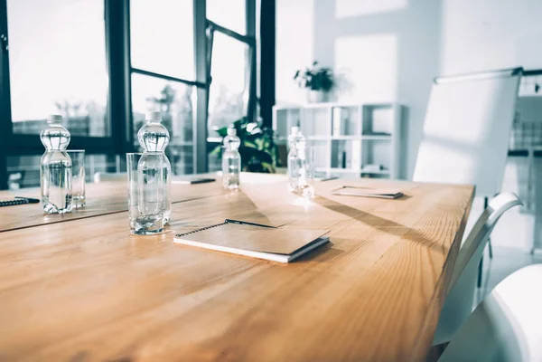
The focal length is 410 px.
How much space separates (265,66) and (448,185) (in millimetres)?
3555

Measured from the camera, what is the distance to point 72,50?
9.94ft

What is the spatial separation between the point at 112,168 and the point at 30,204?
2304 mm

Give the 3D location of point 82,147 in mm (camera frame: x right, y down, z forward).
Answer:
(-1381, -242, 3035)

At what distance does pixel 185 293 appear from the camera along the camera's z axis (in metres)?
0.49

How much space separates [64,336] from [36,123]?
286 cm

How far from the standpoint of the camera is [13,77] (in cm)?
263

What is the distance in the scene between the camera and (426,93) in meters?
4.36

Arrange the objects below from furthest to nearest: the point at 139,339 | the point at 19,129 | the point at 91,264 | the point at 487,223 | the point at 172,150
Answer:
1. the point at 172,150
2. the point at 19,129
3. the point at 487,223
4. the point at 91,264
5. the point at 139,339

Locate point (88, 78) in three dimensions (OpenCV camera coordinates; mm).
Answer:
(-1386, -781, 3152)

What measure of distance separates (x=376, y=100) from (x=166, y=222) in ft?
13.1

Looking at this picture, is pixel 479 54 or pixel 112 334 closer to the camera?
pixel 112 334

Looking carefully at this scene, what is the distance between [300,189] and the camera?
5.38 feet

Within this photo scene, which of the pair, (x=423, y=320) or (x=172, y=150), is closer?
(x=423, y=320)

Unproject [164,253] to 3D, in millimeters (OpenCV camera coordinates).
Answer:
(-171, 117, 666)

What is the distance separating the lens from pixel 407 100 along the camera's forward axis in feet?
14.5

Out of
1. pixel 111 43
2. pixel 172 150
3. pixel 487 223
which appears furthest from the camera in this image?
pixel 172 150

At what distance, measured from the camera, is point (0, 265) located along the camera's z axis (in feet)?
1.95

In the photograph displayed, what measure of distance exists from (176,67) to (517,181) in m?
3.41

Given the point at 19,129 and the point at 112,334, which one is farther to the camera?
the point at 19,129

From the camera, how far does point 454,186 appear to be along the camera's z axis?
6.75ft

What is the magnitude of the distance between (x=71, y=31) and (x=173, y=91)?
43.0 inches

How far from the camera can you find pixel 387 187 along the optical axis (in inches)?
73.4
